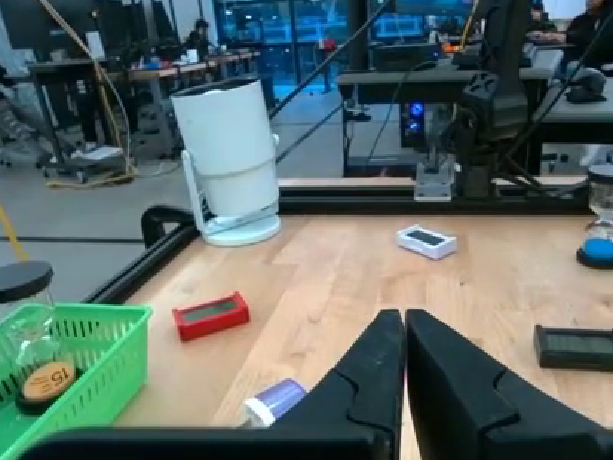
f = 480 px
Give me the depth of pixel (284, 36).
428.9cm
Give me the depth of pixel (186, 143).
57.8cm
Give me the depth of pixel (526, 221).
58.3cm
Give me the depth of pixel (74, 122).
405.9cm
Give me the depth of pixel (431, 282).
47.1cm
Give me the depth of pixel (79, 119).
405.1cm
